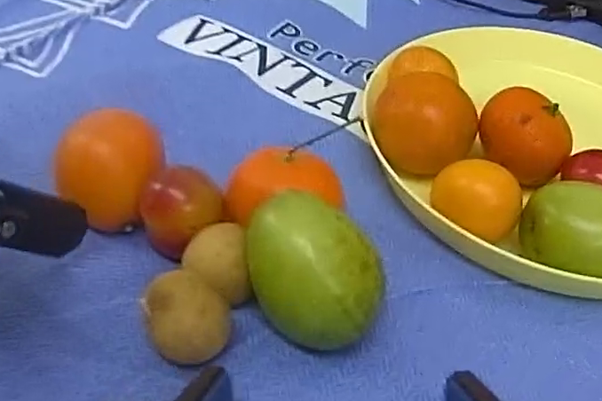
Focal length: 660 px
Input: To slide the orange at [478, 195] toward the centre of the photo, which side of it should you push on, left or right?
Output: right
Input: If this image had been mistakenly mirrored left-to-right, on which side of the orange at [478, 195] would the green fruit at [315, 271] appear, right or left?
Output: right
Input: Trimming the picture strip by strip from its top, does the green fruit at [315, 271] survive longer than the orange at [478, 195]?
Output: yes
